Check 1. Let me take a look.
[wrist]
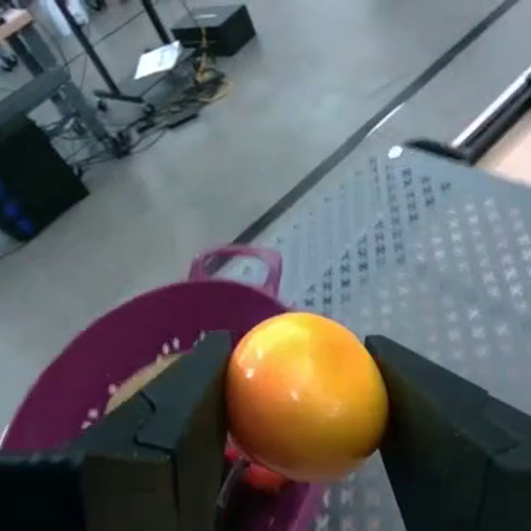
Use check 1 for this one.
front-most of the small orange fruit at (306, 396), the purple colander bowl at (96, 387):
the small orange fruit
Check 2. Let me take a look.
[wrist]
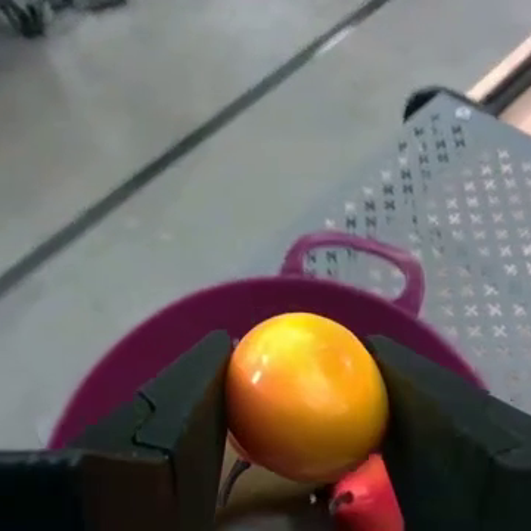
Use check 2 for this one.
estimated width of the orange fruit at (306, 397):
0.028 m
